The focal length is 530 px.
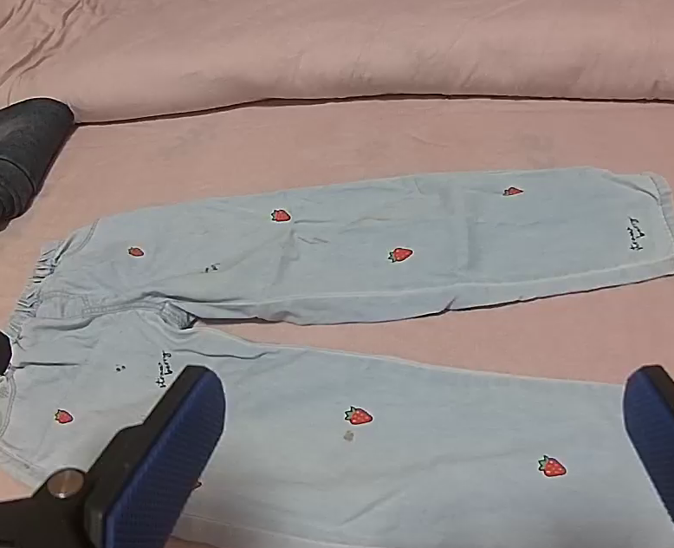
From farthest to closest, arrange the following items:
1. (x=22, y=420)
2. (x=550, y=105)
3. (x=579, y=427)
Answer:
(x=550, y=105), (x=22, y=420), (x=579, y=427)

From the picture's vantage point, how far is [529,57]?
1.691 ft

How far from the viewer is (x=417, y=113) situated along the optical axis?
56.6 centimetres

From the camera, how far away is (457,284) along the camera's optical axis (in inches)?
16.11

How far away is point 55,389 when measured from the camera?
425 mm

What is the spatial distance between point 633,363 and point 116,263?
1.537ft

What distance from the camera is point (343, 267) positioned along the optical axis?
0.445 metres

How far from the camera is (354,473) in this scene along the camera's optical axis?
33.5cm

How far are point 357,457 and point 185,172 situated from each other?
391mm

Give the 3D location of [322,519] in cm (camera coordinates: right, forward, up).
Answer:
(-1.4, 32.0, -15.9)

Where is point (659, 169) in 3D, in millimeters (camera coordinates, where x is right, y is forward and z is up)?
(308, 437, 97)

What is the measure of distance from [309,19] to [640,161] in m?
0.433

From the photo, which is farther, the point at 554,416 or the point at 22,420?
the point at 22,420

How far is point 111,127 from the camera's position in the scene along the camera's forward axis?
0.700m

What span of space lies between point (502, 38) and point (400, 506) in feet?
1.567

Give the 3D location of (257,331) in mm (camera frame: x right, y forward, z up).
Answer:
(-64, 426, -46)

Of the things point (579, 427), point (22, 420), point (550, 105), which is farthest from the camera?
point (550, 105)

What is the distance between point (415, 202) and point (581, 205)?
151mm

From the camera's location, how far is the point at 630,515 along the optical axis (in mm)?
268

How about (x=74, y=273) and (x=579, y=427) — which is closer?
(x=579, y=427)

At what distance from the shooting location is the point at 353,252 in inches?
17.83

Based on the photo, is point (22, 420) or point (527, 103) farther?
point (527, 103)

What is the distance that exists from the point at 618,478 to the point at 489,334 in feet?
0.468
